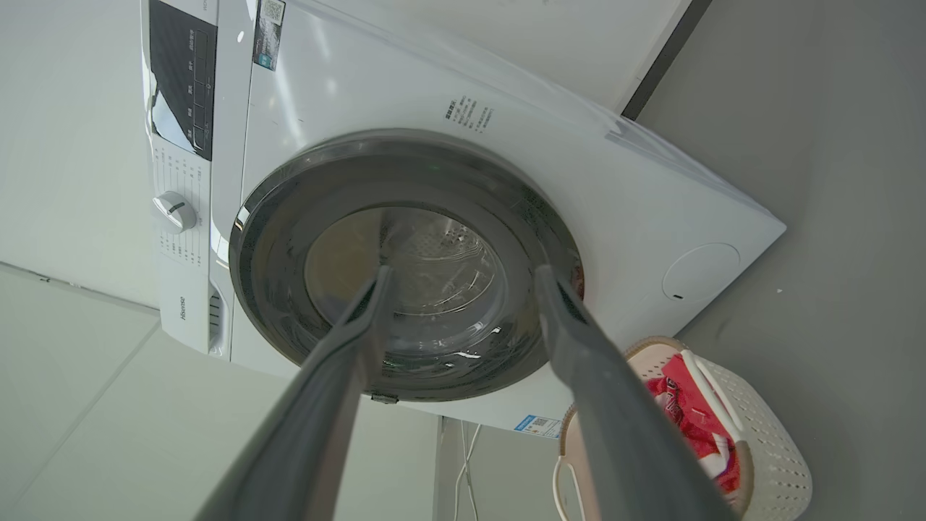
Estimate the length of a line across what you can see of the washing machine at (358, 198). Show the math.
Actual size ≈ 81.8 cm
Opposite edges: (150, 147), (722, 289)
Apparent size = √((722 - 150)² + (289 - 147)²) = 589 px
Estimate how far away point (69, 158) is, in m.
1.002
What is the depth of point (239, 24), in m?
0.345
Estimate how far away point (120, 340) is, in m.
1.228
